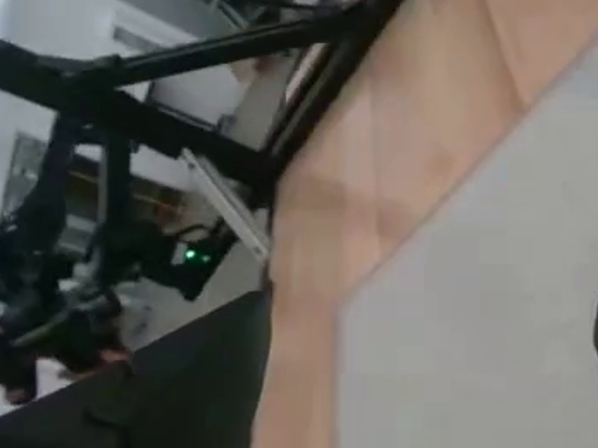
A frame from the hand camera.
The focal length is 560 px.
[request] Can you tell me whether point (419, 271) or point (76, 31) is closer to the camera?
[reply] point (419, 271)
[request] what is distance between point (397, 128) and point (562, 323)
(in centimetres)
[reply] 23.7
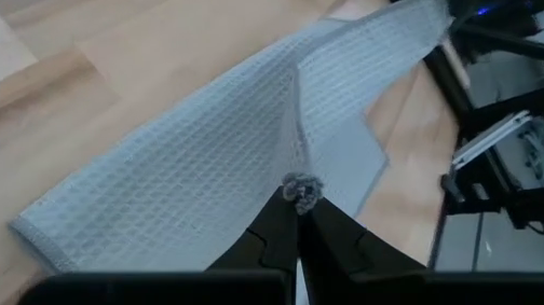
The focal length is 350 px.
[request] Can you tell me whether point (99, 46) or point (264, 220) is closer to the camera?
[reply] point (264, 220)
[request] what is distance between point (26, 36) and point (146, 96)
(in centimetres)
[reply] 7.7
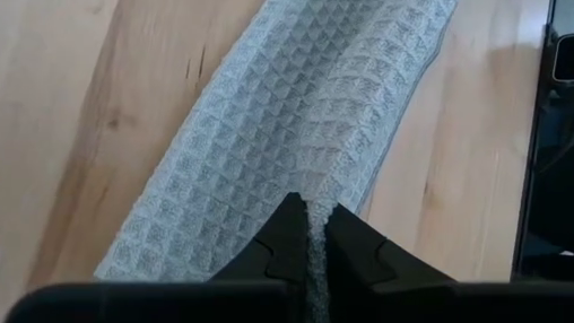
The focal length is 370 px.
[request] Can you tell me whether point (2, 23) or point (539, 172) is closer to the camera?
[reply] point (2, 23)
[request] what is distance between point (415, 189) and point (539, 172)
(in centimetres)
[reply] 18.5
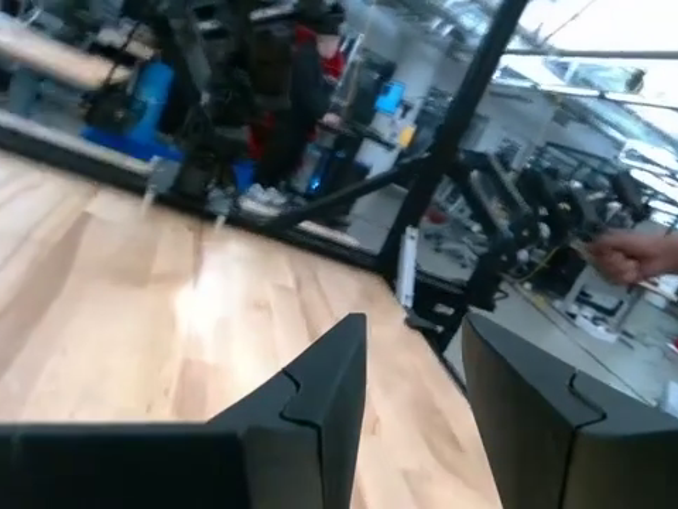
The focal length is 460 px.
[request] Can you tell me whether point (630, 88) or point (291, 417) is closer to the camera?
[reply] point (291, 417)
[request] what is distance between point (10, 385) and point (661, 55)
(in centimetres)
[reply] 405.0
